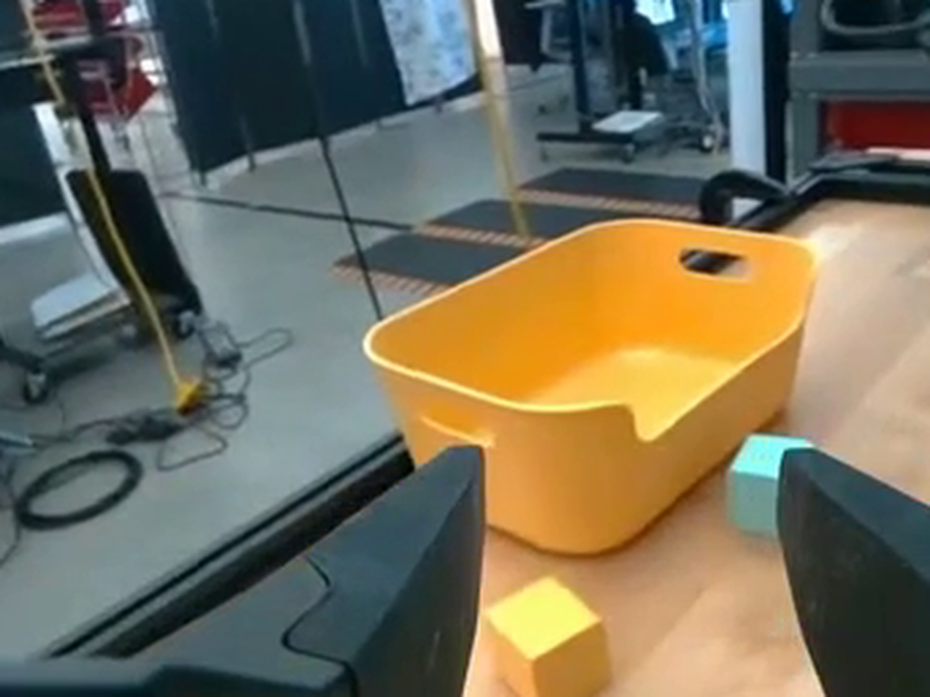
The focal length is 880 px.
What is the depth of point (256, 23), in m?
5.35
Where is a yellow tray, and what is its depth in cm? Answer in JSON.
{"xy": [603, 364], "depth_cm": 51.2}
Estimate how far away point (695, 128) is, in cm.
442.1
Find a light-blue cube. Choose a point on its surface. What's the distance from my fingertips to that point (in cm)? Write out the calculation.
Where the fingertips would meet: at (634, 502), depth ≈ 11.0 cm
Light-blue cube: at (752, 475), depth ≈ 35.5 cm
Forward = object depth - fingertip depth = 35.5 - 11.0 = 24.5 cm
Right of the fingertips ≈ 7.1 cm
Down from the fingertips ≈ 3.2 cm
Straight-line distance = sqrt(forward^2 + right^2 + down^2) = sqrt(24.5^2 + 7.1^2 + 3.2^2) = 25.7 cm
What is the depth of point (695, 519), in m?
0.38
